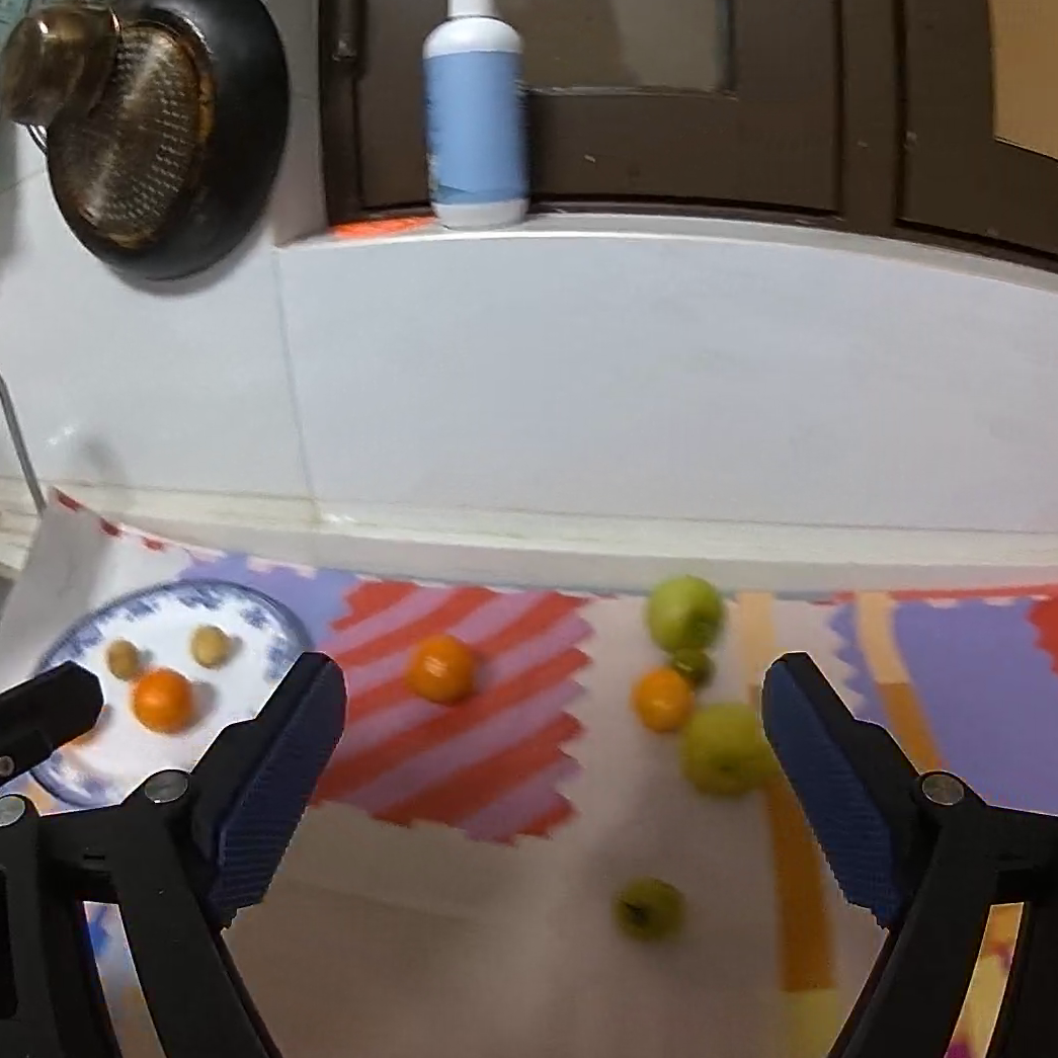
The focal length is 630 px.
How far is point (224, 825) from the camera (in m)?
0.07
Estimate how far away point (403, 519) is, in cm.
44.1
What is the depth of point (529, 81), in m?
0.36
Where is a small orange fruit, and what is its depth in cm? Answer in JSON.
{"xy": [440, 672], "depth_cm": 33.4}
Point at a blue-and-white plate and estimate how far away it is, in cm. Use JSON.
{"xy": [97, 772], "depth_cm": 26.5}
